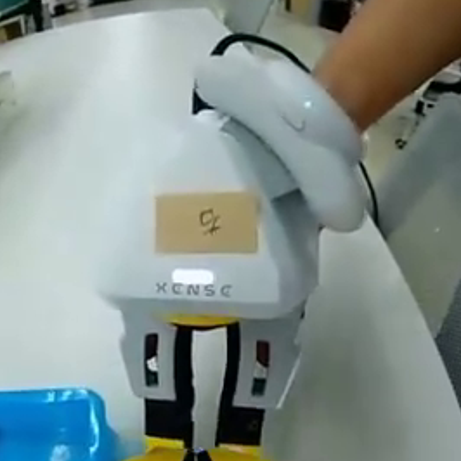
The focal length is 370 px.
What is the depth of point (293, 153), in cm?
8.3
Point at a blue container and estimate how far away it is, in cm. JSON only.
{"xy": [16, 460], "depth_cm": 21.1}
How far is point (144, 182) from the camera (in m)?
0.093
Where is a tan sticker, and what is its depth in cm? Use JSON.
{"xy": [196, 222], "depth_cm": 9.0}
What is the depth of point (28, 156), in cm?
46.1
